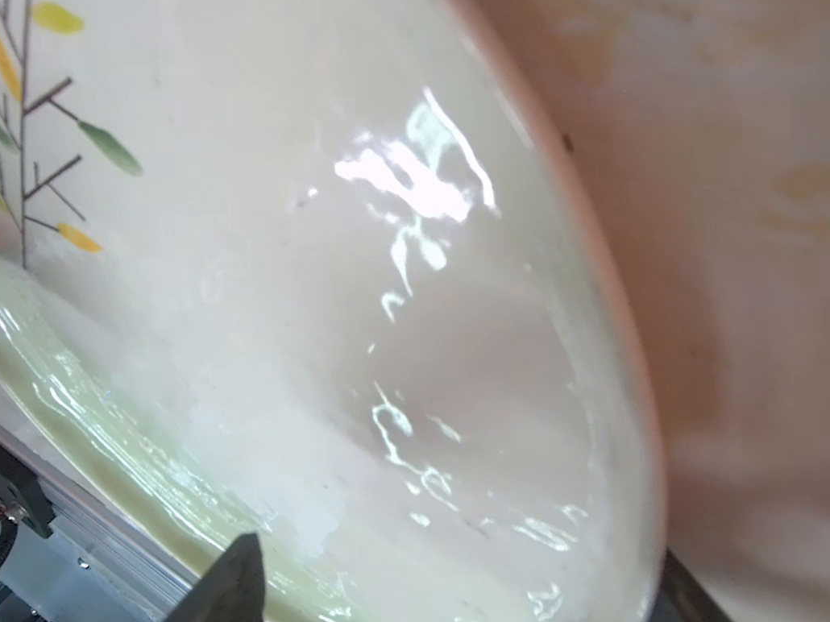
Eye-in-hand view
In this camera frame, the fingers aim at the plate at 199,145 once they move up.
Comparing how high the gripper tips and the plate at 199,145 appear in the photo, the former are lower.
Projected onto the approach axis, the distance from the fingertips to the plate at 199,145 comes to 14 millimeters.
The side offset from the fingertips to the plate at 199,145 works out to 35 millimeters left.
